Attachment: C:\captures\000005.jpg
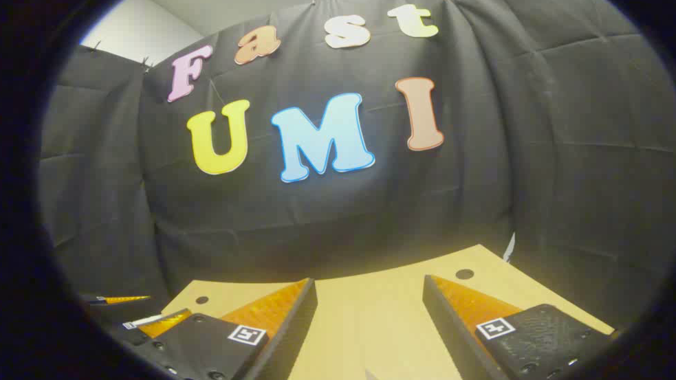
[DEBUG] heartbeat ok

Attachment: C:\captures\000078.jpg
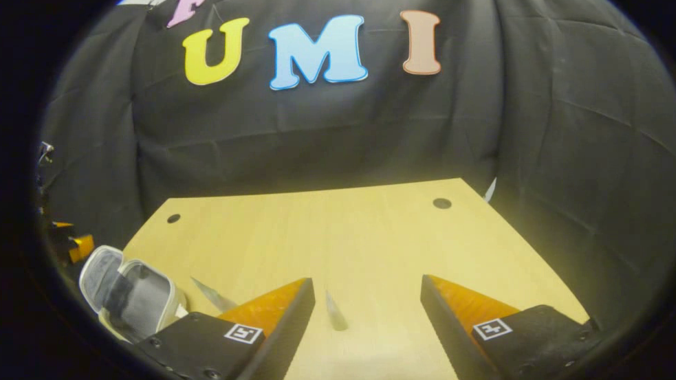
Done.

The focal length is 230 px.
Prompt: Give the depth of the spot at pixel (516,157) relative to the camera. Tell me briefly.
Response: Somewhere near 24.9 in.

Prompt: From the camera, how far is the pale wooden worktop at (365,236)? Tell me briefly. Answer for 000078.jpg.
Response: Looks like 19.0 in.

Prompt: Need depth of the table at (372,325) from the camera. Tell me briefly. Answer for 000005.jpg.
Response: Its depth is about 16.4 in.

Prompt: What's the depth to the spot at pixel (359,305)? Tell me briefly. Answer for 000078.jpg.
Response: Close to 12.6 in.

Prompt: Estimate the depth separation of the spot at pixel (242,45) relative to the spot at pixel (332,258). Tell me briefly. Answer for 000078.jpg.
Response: by 7.1 in

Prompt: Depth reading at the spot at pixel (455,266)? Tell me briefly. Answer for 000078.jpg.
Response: It's 14.2 in away.

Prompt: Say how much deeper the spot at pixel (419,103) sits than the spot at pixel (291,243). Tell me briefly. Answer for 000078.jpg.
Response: Depth difference is 8.7 in.

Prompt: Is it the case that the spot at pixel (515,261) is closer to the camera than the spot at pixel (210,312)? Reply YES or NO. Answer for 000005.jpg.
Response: NO

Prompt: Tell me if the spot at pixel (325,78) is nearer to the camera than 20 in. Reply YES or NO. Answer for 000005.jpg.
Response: NO

